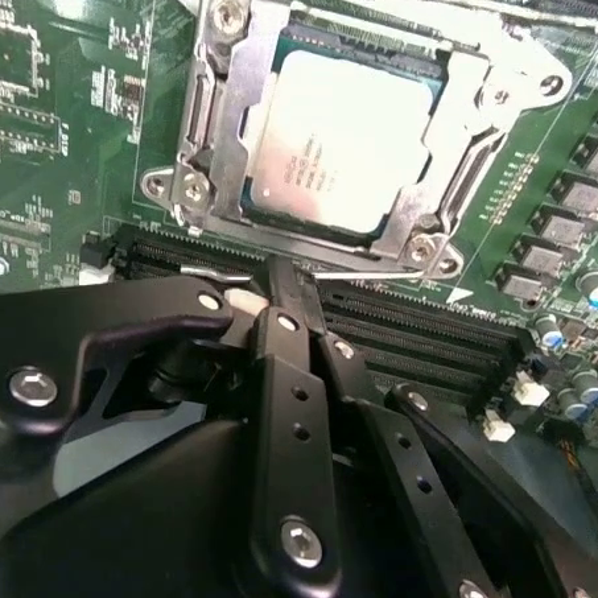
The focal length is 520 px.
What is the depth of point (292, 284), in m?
0.143
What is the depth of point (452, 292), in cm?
17.2
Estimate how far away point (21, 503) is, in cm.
6.5
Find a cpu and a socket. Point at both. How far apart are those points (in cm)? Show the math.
Cpu: pixel (347, 133), depth ≈ 13.6 cm
Socket: pixel (209, 159), depth ≈ 14.9 cm
Gap in the image plane ≈ 3.7 cm
Depth gap = 14.9 - 13.6 = 1.3 cm
Total distance = √(gap in the image plane² + depth gap²) = √(3.7² + 1.3²) = 3.9 cm
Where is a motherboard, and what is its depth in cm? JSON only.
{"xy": [25, 144], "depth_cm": 15.7}
